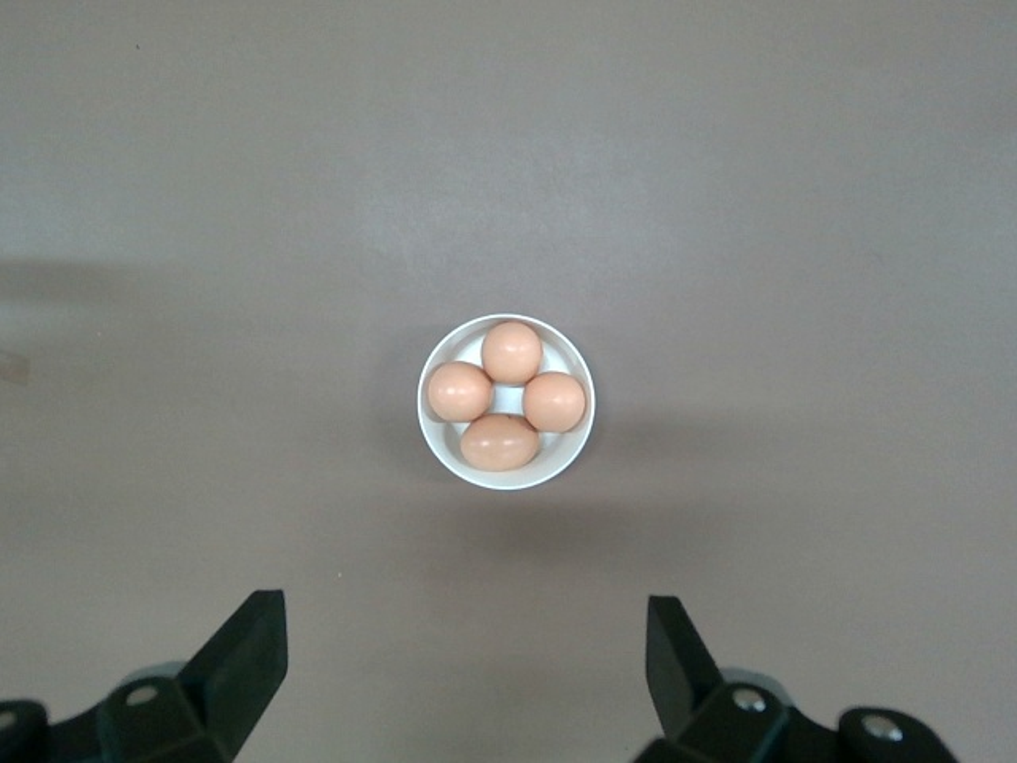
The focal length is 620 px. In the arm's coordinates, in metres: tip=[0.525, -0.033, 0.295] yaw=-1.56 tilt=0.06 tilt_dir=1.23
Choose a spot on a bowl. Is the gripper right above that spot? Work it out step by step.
Bowl: at (560, 449)
Going straight down, the gripper lands at: (514, 435)
Gap right in the picture ≈ 0.032 m
Gap up in the picture ≈ -0.011 m
Picture right, in the arm's axes = (cos(yaw), sin(yaw)) = (cos(-1.56), sin(-1.56)) = (0.011, -1.000)
Picture up, in the arm's axes = (-sin(yaw), cos(yaw)) = (1.000, 0.011)
Move = gap right × picture right + gap up × picture up = 0.032 × (0.011, -1.000) + (-0.011) × (1.000, 0.011) = (-0.011, -0.032) m
Target = tip + move = (0.525, -0.033) + (-0.011, -0.032) = (0.514, -0.065) m
Distance to move = √((-0.011)² + (-0.032)²) = 0.034 m
Lined up (within 0.02 m)? 0.034 ≥ 0.02, so no
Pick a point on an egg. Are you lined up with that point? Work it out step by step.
Egg: at (510, 350)
Going straight down, the gripper lands at: (514, 435)
Gap right in the picture ≈ -0.001 m
Gap up in the picture ≈ 0.058 m
Picture right, in the arm's axes = (cos(yaw), sin(yaw)) = (cos(-1.56), sin(-1.56)) = (0.011, -1.000)
Picture up, in the arm's axes = (-sin(yaw), cos(yaw)) = (1.000, 0.011)
Move = gap right × picture right + gap up × picture up = -0.001 × (0.011, -1.000) + 0.058 × (1.000, 0.011) = (0.058, 0.002) m
Target = tip + move = (0.525, -0.033) + (0.058, 0.002) = (0.583, -0.031) m
Distance to move = √(0.058² + 0.002²) = 0.058 m
Lined up (within 0.02 m)? 0.058 ≥ 0.02, so no
